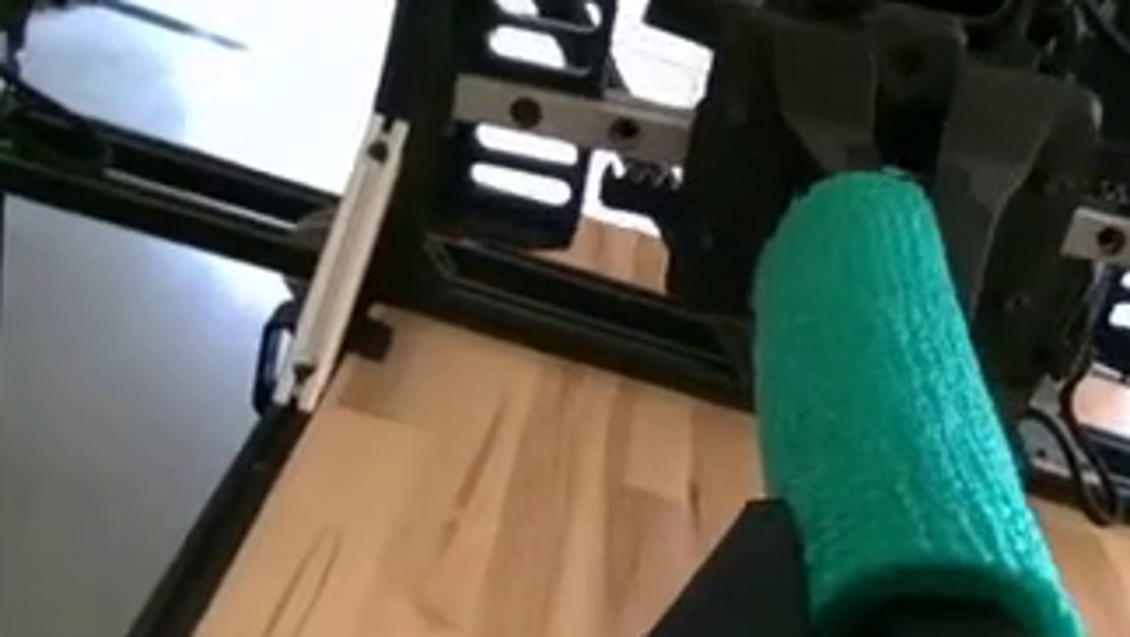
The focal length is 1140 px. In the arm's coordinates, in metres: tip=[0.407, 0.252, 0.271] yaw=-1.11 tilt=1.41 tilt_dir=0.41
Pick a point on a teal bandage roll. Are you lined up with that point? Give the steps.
Teal bandage roll: pixel (886, 453)
Going straight down, the gripper lands at: (819, 549)
Error right in the image ≈ 0.000 m
Error up in the image ≈ -0.005 m (measured in the arm's xy plane; from this camera angle, the point appears above the landing spot)
Image right, in the arm's axes = (cos(yaw), sin(yaw)) = (cos(-1.11), sin(-1.11)) = (0.445, -0.896)
Image up, in the arm's axes = (-sin(yaw), cos(yaw)) = (0.896, 0.445)
Move = error right × image right + error up × image up = 0.000 × (0.445, -0.896) + (-0.005) × (0.896, 0.445) = (-0.004, -0.002) m
Goal = tip + move = (0.407, 0.252) + (-0.004, -0.002) = (0.403, 0.250) m
Length of the move = √((-0.004)² + (-0.002)²) = 0.004 m
Lined up (within 0.02 m)? 0.004 < 0.02, so yes
